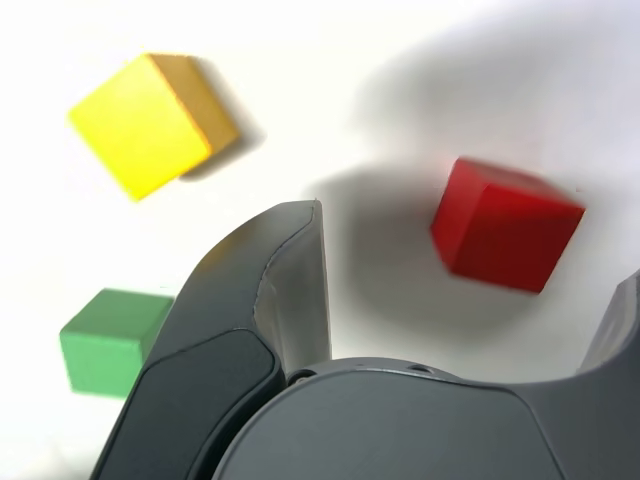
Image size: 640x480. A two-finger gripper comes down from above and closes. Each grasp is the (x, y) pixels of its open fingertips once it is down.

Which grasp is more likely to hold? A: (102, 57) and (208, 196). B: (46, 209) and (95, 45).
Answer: A

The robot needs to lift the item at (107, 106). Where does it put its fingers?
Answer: [[148, 204], [229, 38]]

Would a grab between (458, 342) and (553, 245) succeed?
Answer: No

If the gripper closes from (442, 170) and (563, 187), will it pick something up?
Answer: Yes

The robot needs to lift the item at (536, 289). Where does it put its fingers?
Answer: [[443, 273], [533, 146]]

